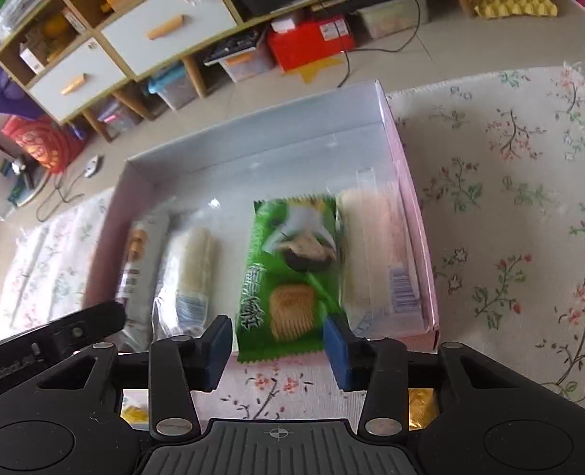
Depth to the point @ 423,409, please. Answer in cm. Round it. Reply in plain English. The camera is 15 centimetres from the point @ 423,409.
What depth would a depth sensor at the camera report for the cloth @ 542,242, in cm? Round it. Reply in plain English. The depth is 18 centimetres.
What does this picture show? An open container holding several wrapped items sits on patterned fabric, with black gripper fingers reaching in from the bottom edge.
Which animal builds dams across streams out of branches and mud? The beaver
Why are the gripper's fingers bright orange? They aren't orange; the gripper's fingers are black.
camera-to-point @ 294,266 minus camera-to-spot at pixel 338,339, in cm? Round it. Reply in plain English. Roughly 9 centimetres.
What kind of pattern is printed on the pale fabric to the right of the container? Small floral sprigs
